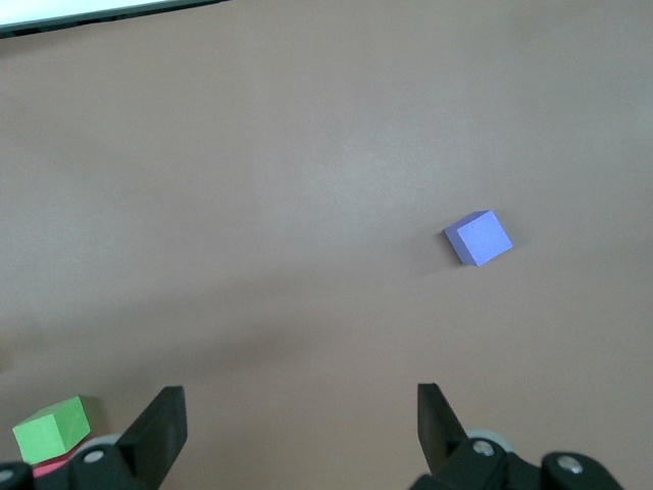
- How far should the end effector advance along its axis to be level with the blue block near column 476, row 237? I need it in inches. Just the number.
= 15.3
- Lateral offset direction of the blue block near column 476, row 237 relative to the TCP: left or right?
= right
